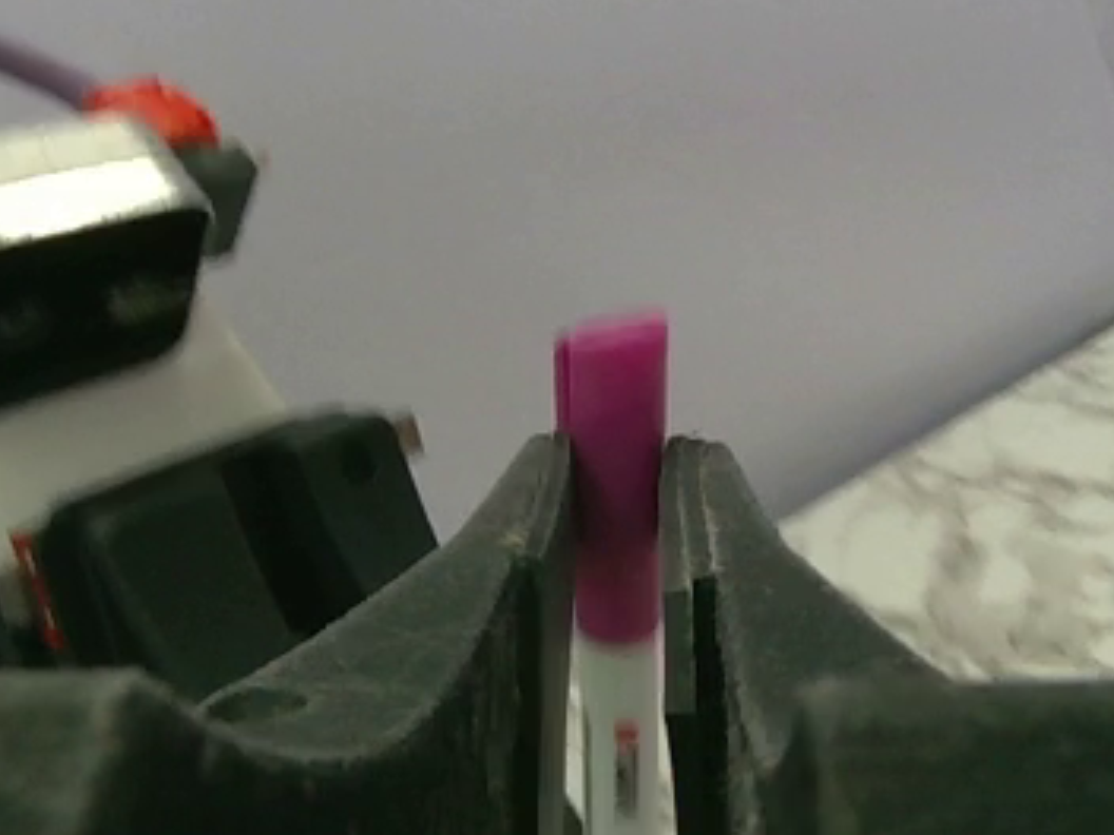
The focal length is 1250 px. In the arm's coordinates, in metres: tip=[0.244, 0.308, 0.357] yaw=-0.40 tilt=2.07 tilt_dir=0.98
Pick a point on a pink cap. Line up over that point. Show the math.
Pink cap: at (609, 365)
Going straight down, the gripper lands at: (626, 459)
Error right in the picture ~ 0.002 m
Error up in the picture ~ -0.003 m
Picture right, in the arm's axes = (cos(yaw), sin(yaw)) = (cos(-0.40), sin(-0.40)) = (0.921, -0.389)
Picture up, in the arm's axes = (-sin(yaw), cos(yaw)) = (0.389, 0.921)
Move = error right * picture right + error up * picture up = 0.002 * (0.921, -0.389) + (-0.003) * (0.389, 0.921) = (0.001, -0.004) m
Goal = tip + move = (0.244, 0.308) + (0.001, -0.004) = (0.245, 0.304) m
Distance to move = sqrt(0.001**2 + (-0.004)**2) = 0.004 m
Lined up already (within 0.02 m)? 0.004 < 0.02, so yes
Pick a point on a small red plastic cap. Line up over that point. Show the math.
Small red plastic cap: at (153, 102)
Going straight down, the gripper lands at: (626, 459)
Error right in the picture ~ -0.071 m
Error up in the picture ~ 0.084 m
Picture right, in the arm's axes = (cos(yaw), sin(yaw)) = (cos(-0.40), sin(-0.40)) = (0.921, -0.389)
Picture up, in the arm's axes = (-sin(yaw), cos(yaw)) = (0.389, 0.921)
Move = error right * picture right + error up * picture up = -0.071 * (0.921, -0.389) + 0.084 * (0.389, 0.921) = (-0.033, 0.105) m
Goal = tip + move = (0.244, 0.308) + (-0.033, 0.105) = (0.211, 0.413) m
Distance to move = sqrt((-0.033)**2 + 0.105**2) = 0.110 m
Lined up already (within 0.02 m)? 0.110 >= 0.02, so no
